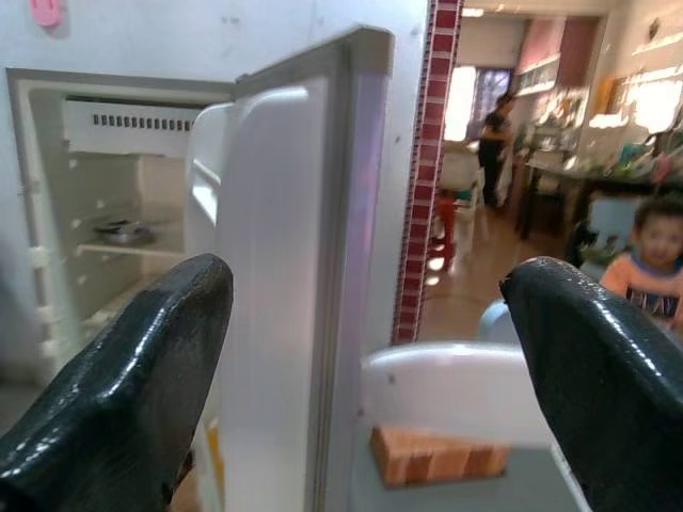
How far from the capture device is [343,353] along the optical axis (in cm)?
40.4

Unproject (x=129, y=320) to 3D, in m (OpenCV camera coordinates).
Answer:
(-0.034, 0.011, 0.069)

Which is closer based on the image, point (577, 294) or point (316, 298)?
point (577, 294)

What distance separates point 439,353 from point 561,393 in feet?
1.158

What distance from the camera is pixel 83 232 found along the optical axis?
3.026ft

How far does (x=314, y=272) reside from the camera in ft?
1.246

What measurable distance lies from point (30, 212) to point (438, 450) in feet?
2.892

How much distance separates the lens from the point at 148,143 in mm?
872

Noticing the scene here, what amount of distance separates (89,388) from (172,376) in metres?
0.013

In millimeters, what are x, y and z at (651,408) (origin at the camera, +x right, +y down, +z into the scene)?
(43, 22, 59)

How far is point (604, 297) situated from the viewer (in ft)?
0.242

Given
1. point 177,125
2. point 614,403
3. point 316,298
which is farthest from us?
point 177,125

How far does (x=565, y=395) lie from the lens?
7.8 centimetres

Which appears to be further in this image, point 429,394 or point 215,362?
point 429,394

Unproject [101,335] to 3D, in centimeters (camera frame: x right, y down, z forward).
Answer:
(-3.7, 1.3, 6.6)

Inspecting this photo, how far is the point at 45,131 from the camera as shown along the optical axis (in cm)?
80.0

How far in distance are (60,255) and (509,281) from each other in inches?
38.59

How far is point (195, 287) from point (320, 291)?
30.5cm

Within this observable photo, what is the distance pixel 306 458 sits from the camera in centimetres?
43.9

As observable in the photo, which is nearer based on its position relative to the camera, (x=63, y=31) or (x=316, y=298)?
(x=316, y=298)

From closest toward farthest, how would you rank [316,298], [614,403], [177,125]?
[614,403] → [316,298] → [177,125]

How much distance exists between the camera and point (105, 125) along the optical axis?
2.851ft
